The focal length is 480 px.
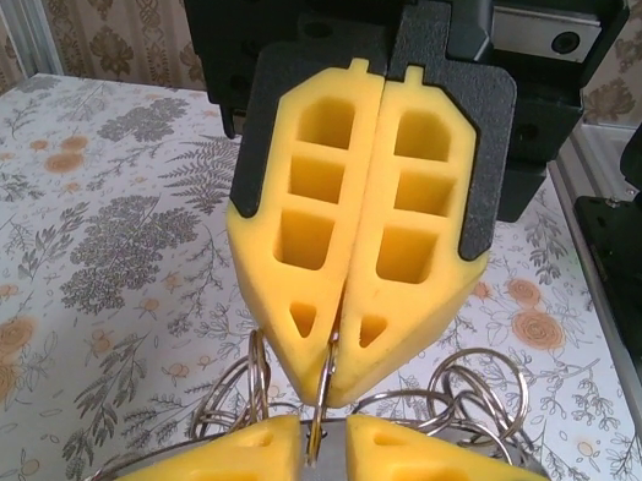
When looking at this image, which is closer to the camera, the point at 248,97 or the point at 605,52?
the point at 605,52

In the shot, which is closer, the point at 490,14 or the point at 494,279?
the point at 490,14

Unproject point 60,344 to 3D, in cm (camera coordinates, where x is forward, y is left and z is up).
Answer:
(33.6, 18.7, -7.5)

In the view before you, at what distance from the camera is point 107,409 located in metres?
0.299

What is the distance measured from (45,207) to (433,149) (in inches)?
18.14

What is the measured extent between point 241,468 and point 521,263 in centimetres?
40.6

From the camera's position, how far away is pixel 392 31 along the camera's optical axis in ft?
0.348

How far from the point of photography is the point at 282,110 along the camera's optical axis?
0.096 meters

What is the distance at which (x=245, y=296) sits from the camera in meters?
0.098

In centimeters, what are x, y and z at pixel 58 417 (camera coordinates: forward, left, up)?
(29.3, 16.6, -11.2)

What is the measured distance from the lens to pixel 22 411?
29.5 cm

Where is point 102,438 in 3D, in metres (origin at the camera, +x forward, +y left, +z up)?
(0.284, 0.134, -0.122)

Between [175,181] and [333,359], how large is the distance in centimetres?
44.9

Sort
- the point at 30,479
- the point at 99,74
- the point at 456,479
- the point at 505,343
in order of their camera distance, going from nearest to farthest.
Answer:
the point at 456,479 < the point at 30,479 < the point at 505,343 < the point at 99,74

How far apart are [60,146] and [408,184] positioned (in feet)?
1.833

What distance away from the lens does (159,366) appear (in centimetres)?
32.7

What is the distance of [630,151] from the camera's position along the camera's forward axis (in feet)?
1.210

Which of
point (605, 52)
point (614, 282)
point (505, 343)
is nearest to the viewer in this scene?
point (605, 52)

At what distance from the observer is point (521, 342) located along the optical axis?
0.359m

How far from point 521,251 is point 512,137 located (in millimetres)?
335

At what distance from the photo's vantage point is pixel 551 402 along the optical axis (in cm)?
31.9

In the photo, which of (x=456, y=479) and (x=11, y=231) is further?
(x=11, y=231)

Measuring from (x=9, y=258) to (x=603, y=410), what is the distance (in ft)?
1.557
